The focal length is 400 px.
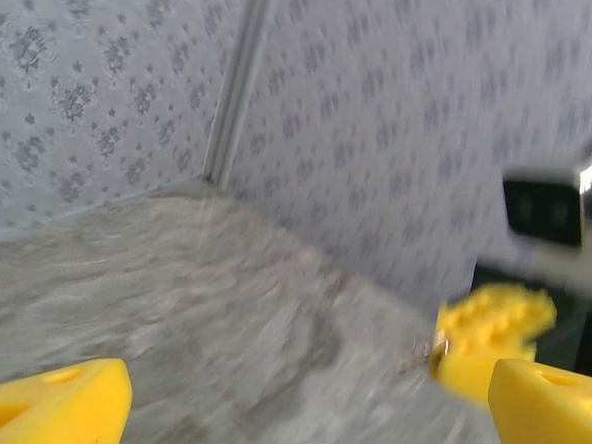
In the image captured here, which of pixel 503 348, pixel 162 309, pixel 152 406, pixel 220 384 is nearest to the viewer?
pixel 503 348

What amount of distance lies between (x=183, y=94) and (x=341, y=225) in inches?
14.34

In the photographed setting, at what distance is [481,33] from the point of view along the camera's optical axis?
0.56m

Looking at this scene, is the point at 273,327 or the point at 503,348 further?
the point at 273,327

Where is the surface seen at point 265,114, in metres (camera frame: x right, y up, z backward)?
(-0.058, 0.205, -0.772)

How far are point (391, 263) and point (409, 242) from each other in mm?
55

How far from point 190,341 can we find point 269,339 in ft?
0.34

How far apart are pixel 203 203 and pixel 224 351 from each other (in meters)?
0.34

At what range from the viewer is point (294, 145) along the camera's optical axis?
759 mm

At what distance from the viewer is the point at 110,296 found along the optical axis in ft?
1.61

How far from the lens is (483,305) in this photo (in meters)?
0.18

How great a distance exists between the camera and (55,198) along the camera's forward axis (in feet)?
1.89

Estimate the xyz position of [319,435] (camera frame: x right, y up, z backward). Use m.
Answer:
(0.026, -0.229, -0.422)

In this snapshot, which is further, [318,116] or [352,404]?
[318,116]

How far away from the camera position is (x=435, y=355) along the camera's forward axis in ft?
0.53

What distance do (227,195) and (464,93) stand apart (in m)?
0.46

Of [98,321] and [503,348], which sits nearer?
[503,348]

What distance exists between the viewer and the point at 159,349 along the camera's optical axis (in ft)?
1.48

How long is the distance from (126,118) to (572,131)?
635 millimetres

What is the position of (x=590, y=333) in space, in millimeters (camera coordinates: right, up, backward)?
(125, -47, -167)

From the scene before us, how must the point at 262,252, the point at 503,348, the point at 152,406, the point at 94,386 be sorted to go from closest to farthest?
the point at 94,386, the point at 503,348, the point at 152,406, the point at 262,252

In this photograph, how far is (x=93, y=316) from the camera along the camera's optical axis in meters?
0.46

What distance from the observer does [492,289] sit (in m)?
0.19
